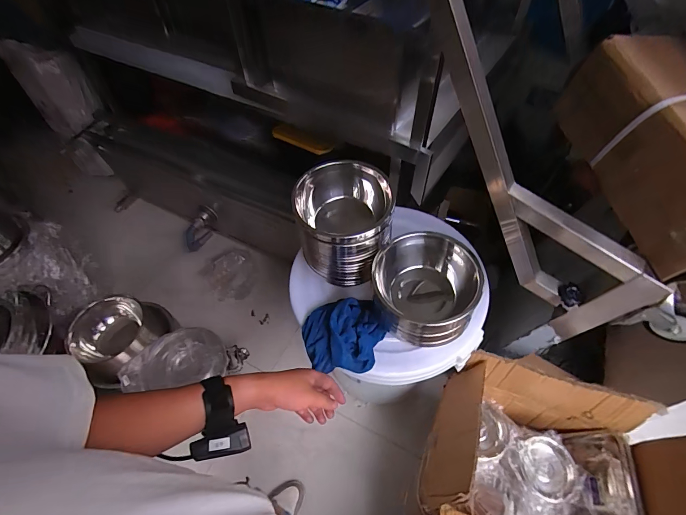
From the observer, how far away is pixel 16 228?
1237 mm

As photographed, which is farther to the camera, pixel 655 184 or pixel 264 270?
pixel 264 270

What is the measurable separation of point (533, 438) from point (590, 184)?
794mm

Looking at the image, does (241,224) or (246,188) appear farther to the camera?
(241,224)

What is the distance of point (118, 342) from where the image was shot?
1.176 metres

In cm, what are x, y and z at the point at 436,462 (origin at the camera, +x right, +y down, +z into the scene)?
(23.6, 51.7, 88.6)

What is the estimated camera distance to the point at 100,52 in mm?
1476

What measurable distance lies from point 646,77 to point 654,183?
0.614 ft

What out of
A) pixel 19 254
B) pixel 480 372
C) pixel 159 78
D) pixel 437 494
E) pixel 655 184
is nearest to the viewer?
pixel 655 184

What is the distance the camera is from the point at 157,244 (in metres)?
1.892

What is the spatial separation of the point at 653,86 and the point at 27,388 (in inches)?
38.17

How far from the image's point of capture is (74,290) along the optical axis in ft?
4.570

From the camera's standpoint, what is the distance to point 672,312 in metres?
0.654

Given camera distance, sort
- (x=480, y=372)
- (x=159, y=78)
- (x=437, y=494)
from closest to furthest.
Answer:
(x=437, y=494) < (x=480, y=372) < (x=159, y=78)

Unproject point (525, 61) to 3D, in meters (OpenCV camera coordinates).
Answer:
(0.762, -0.817, 1.465)

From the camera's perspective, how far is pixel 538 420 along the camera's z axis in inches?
41.84

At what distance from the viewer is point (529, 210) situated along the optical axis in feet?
2.312

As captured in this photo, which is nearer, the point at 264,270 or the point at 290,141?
the point at 290,141

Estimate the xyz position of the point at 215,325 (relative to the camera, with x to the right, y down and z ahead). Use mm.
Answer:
(-572, 306, 1581)

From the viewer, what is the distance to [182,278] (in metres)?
1.828

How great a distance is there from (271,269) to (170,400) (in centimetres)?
122.9

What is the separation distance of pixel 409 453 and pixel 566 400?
0.544 metres

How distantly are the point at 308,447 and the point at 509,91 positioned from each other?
1.699 metres
